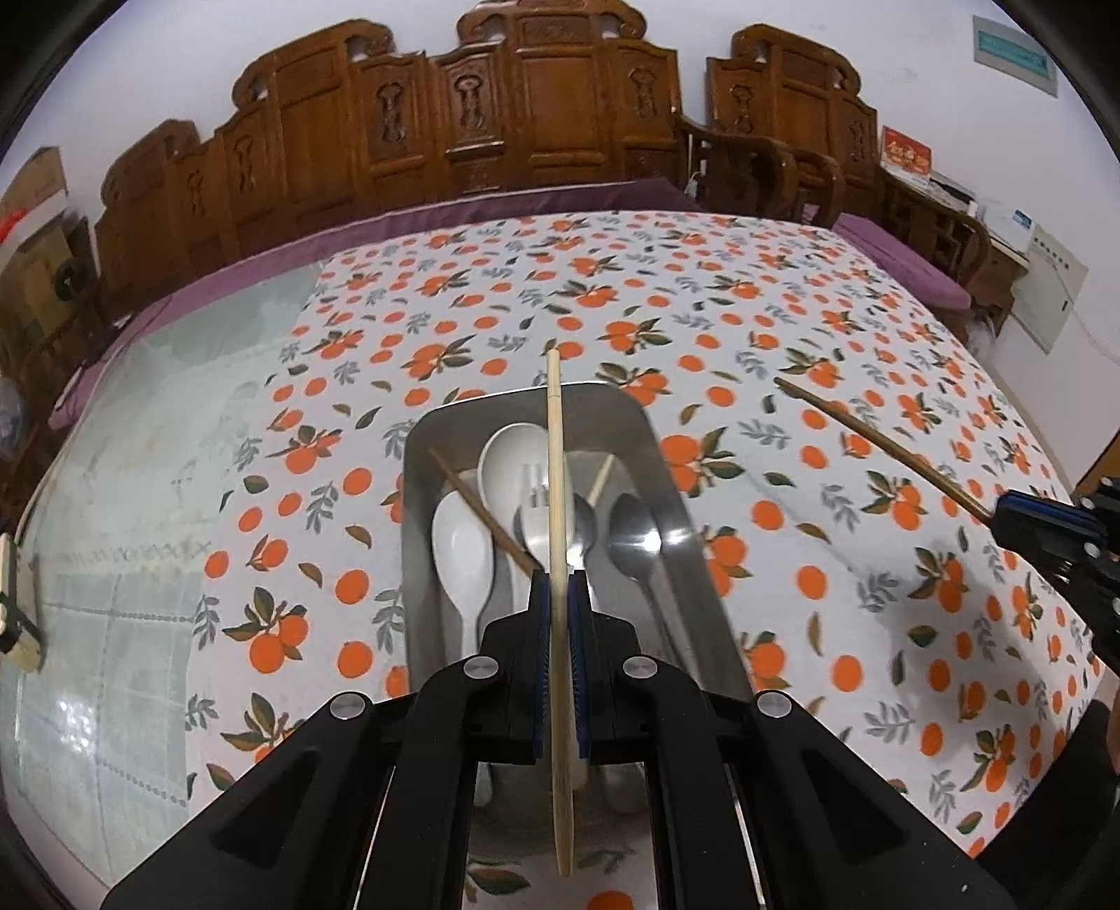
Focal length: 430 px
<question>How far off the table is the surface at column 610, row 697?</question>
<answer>Its height is 12.0 cm.</answer>
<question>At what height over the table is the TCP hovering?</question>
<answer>The drop is 8.0 cm.</answer>
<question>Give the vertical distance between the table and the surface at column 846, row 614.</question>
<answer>It's 0.0 cm up.</answer>
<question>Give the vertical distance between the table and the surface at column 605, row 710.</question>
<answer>It's 12.2 cm up.</answer>
